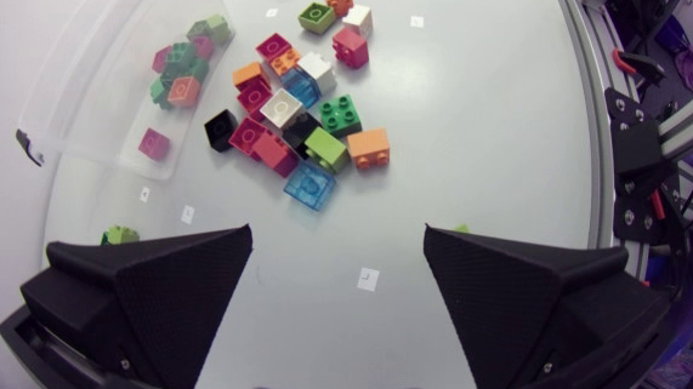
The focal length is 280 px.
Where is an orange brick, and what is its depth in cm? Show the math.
Position in the image: (368, 142)
Opposite edges: (351, 153), (388, 144)
Apparent span = √((388 − 351)² + (153 − 144)²) = 38 px
True span ≈ 3.1 cm
Distance from the camera = focal length × true span / apparent span = 280 × 3.1 / 38 = 22.8 cm
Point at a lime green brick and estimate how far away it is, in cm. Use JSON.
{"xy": [325, 148], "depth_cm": 22.5}
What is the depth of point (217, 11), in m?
0.282
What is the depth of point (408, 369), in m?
0.184
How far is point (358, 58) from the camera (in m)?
0.265
